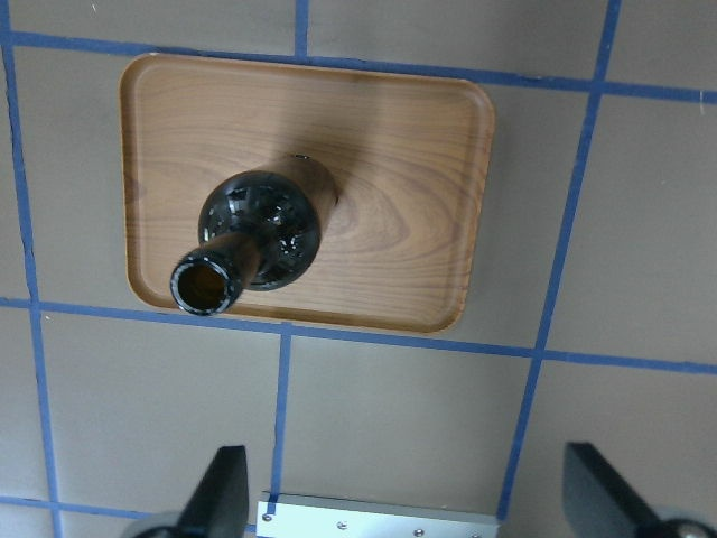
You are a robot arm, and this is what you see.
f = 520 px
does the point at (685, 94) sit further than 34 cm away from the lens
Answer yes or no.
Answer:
Yes.
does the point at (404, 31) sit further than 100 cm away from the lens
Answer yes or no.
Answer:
No.
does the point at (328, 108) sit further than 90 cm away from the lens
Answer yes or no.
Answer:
No.
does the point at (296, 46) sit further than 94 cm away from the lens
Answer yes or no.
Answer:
No.
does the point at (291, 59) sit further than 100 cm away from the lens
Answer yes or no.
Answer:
No.
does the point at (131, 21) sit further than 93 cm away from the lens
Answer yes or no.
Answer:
No.
